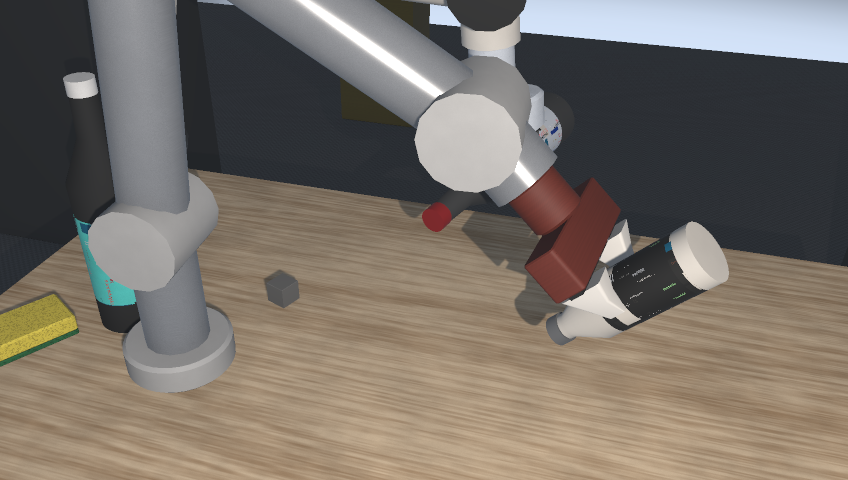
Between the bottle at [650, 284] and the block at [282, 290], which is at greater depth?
the block
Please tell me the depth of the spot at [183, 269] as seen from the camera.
roughly 767 millimetres
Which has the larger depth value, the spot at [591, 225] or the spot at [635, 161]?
the spot at [635, 161]
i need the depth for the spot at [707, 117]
roughly 3929 millimetres
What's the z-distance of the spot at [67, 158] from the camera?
roughly 2574 millimetres
